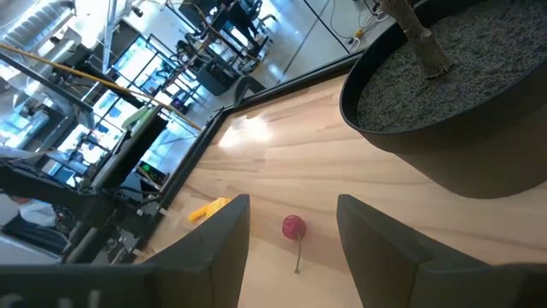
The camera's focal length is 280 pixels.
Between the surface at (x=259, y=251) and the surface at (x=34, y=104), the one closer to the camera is the surface at (x=259, y=251).
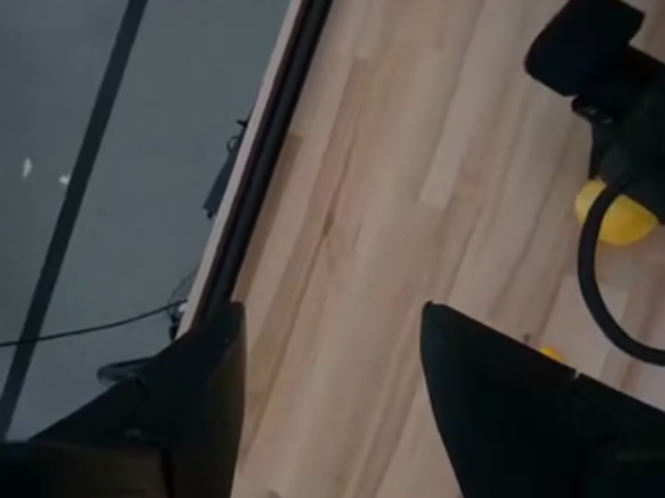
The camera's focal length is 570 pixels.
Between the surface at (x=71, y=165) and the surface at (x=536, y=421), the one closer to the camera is the surface at (x=536, y=421).
